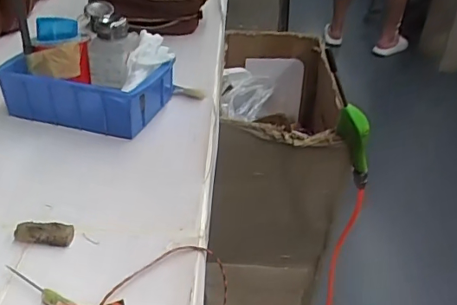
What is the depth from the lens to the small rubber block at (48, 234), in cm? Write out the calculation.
Opposite edges: (14, 229), (74, 236)
Real size parallel to the image plane ≈ 5.4 cm
Size in pixels = √((74 − 14)² + (236 − 229)²) = 60 px
Focal length ≈ 480 px
Depth = focal length × real size ÷ size in pixels = 480 × 5.4 ÷ 60 = 43.2 cm
